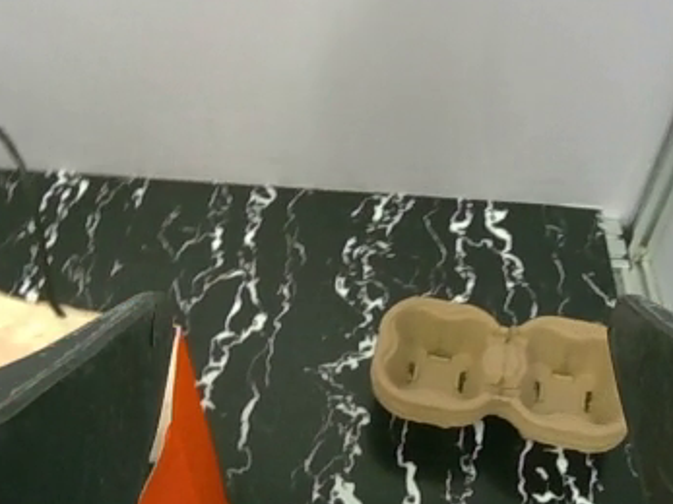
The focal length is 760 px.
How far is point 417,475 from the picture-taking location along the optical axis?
632 millimetres

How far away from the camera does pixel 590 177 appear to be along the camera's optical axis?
0.806 meters

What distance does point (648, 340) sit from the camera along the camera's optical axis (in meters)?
0.123

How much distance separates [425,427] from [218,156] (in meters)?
0.371

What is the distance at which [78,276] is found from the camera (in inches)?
30.40

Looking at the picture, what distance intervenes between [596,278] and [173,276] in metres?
0.429

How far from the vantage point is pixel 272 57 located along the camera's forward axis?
728mm

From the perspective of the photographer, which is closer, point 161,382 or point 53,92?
point 161,382

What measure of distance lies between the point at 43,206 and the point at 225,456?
0.365m

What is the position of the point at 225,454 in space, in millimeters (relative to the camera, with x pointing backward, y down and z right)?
(-646, 167, -90)

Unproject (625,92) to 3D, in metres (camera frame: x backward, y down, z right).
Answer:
(-0.718, -0.157, 0.283)

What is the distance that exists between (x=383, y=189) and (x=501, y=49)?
219 millimetres

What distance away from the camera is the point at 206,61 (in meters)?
0.739

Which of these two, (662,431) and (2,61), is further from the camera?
(2,61)

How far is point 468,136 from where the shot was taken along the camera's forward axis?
77.9 centimetres

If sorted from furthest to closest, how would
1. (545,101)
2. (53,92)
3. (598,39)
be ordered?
(53,92)
(545,101)
(598,39)

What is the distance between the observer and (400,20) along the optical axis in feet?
2.242

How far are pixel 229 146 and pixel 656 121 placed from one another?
0.445 meters

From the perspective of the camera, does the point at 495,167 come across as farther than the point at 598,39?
Yes

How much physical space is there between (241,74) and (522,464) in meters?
0.446

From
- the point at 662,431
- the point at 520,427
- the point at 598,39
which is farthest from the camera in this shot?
the point at 598,39

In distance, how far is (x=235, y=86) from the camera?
2.489ft

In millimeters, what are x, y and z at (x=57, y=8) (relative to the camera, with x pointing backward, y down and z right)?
(-710, -225, -257)
